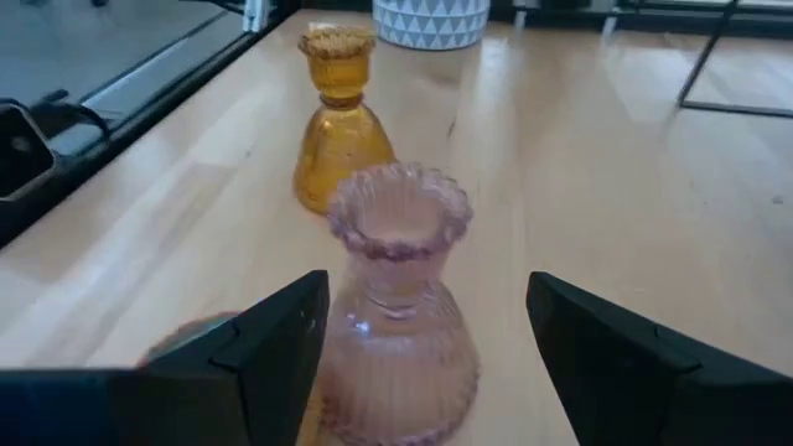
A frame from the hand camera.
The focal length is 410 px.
(1) Which way, and how far, should the hand shift sideways to be centered on the pink holder at (397, 309)? No need to be exact.
Solution: 10mm left
(2) Distance from the jaw tips to the pink holder at (397, 309) along the approach axis? No need to be exact.
Solution: around 8mm
(3) What vertical correction in the tool frame aligns the tool tip with the pink holder at (397, 309)? No need to be exact.
Solution: 10mm down
